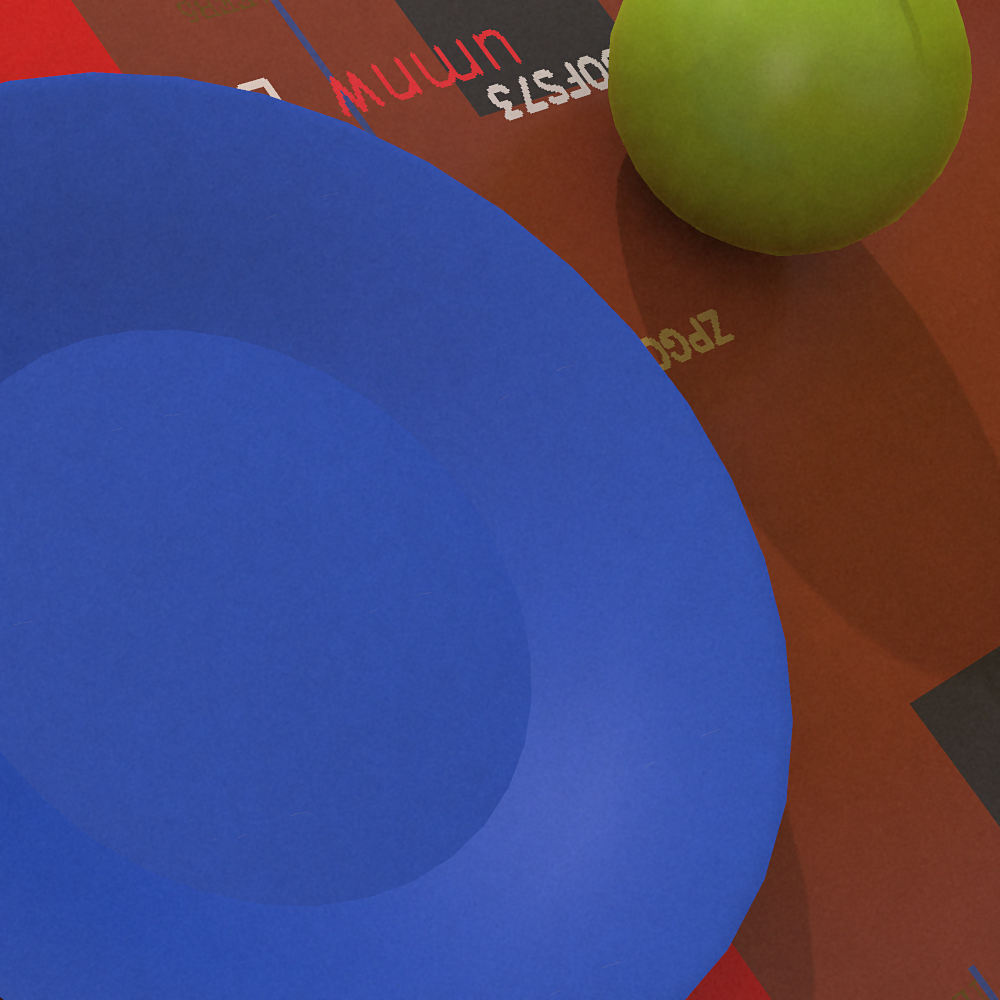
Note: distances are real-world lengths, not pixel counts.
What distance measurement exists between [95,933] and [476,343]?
146 millimetres

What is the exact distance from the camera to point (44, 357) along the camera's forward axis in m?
0.449

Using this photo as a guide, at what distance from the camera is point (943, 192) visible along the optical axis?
0.603 metres

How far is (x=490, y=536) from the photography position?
0.477 m

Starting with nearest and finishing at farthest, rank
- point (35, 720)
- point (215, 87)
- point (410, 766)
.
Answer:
point (35, 720), point (410, 766), point (215, 87)

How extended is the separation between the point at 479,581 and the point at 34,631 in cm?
8.6

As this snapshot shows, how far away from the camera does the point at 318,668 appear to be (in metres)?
0.443

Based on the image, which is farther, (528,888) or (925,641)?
(925,641)

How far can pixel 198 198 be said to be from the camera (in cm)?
47.1

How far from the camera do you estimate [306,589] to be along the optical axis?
1.478ft

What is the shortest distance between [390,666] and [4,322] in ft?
0.284

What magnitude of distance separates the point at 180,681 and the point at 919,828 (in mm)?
149

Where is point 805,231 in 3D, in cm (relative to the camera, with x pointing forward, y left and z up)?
(52.5, -6.0, 5.3)

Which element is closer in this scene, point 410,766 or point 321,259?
point 410,766

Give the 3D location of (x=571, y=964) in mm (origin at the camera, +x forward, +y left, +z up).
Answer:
(421, -11, -73)

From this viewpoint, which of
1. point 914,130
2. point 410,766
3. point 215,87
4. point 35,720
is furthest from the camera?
point 914,130

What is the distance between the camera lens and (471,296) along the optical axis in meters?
0.489

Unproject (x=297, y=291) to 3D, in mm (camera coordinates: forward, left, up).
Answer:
(479, 36, 37)

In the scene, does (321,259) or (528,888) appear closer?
(528,888)

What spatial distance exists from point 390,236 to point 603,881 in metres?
0.127

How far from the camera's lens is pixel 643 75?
1.707 feet

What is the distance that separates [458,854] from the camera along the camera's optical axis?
0.437 metres

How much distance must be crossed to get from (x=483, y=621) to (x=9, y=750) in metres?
0.095
